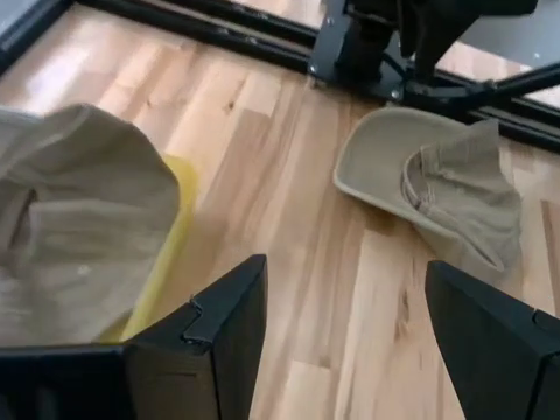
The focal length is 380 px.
The tan hat near 419,165: left or right of the hand?
right
distance left right from fingers to the cloth near 71,208? Measure in mm.
221 mm to the left
Guess how far the tan hat near 419,165 is from the lens. Measure in mm.
452 mm
